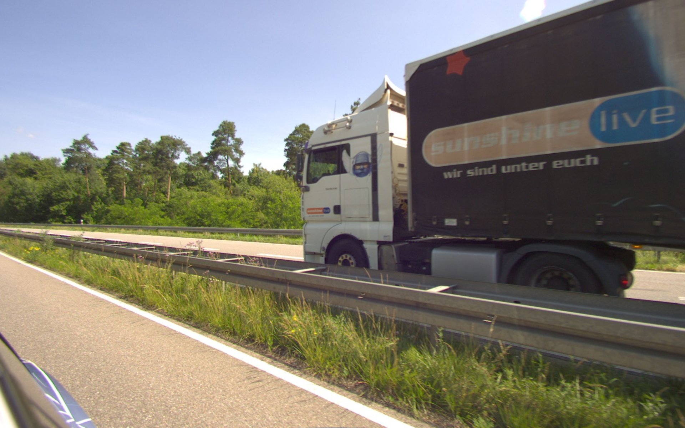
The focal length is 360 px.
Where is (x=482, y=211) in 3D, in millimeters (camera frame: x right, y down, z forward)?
(2171, -17, 5323)

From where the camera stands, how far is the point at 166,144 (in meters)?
66.2

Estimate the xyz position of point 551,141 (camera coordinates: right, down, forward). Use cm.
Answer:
(277, -89, 460)

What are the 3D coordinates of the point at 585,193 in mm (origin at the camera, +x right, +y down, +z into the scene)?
(3077, -230, 4403)

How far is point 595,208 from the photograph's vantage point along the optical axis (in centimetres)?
429

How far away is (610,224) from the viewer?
4.25 m

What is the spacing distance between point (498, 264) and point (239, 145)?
186 ft

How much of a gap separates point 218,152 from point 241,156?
474cm

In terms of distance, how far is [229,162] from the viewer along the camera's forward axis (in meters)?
55.3

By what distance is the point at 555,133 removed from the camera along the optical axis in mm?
4560

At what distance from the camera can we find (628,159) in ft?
13.2

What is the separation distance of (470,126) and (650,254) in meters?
2.80

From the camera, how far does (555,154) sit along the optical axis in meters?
4.55

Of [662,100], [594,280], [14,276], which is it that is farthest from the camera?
[14,276]

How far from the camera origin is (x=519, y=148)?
4.88 m

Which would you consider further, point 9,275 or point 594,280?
point 9,275

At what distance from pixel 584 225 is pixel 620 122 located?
1220 mm

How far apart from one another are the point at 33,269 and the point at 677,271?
1487 centimetres

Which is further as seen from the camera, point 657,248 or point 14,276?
point 14,276

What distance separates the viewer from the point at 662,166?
3.91m

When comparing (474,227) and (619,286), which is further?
(474,227)

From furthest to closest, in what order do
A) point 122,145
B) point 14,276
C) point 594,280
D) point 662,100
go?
point 122,145 > point 14,276 > point 594,280 > point 662,100

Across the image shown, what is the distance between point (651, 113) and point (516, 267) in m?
2.37
